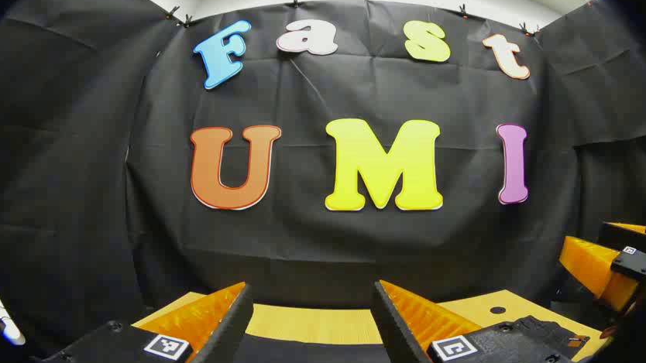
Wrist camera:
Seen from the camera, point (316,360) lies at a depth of 0.340m.
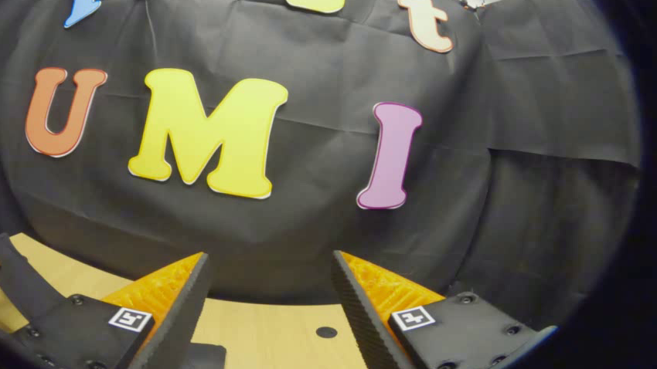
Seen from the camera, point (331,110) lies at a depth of 0.584m.
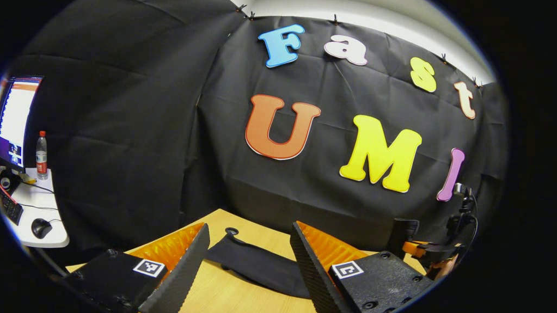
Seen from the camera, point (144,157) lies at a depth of 0.633m.
